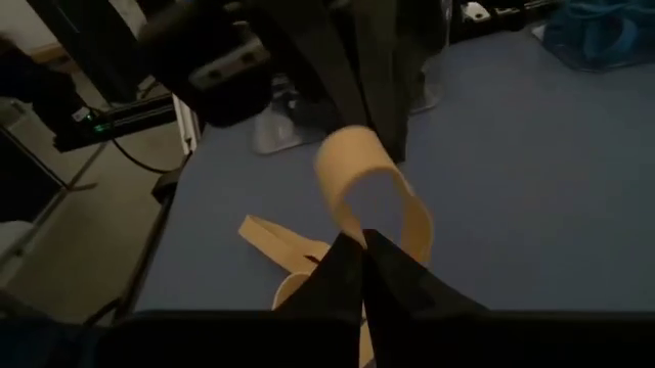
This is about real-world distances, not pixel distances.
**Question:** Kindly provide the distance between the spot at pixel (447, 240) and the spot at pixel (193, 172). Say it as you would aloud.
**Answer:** two hundred ninety-six millimetres

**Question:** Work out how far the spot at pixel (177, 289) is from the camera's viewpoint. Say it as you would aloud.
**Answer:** two hundred seventy-two millimetres

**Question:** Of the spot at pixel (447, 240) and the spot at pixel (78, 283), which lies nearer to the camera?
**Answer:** the spot at pixel (447, 240)

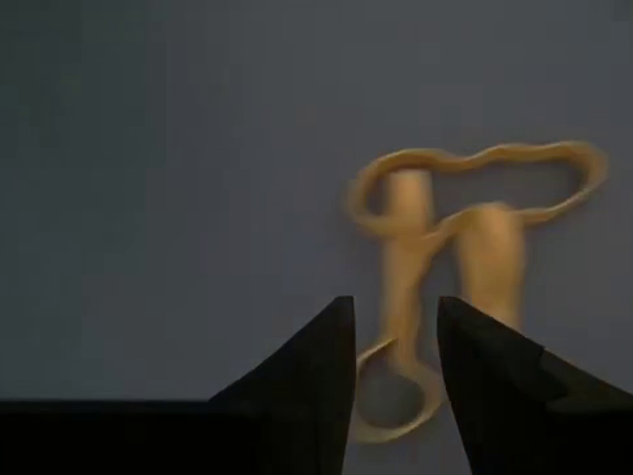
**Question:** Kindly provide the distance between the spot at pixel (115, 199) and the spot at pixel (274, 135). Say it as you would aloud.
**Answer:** one hundred thirteen millimetres

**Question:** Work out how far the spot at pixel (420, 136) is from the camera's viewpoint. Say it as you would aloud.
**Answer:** two hundred seventy-three millimetres

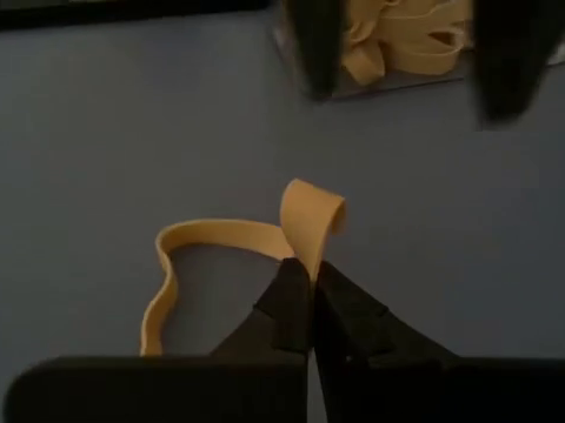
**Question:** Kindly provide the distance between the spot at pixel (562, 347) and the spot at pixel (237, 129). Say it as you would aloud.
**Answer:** two hundred seven millimetres

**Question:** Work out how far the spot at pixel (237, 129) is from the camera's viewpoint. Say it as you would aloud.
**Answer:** two hundred fifty-three millimetres

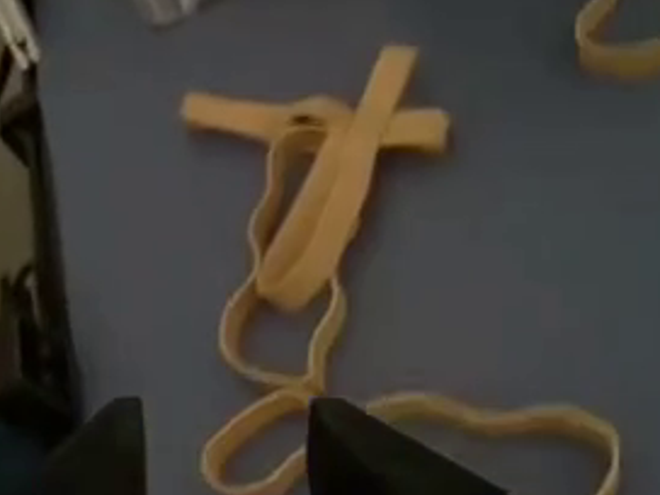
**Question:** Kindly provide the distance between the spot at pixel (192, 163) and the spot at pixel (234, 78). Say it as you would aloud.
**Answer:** sixty-eight millimetres

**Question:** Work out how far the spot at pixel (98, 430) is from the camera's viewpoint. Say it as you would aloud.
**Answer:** eighty-seven millimetres

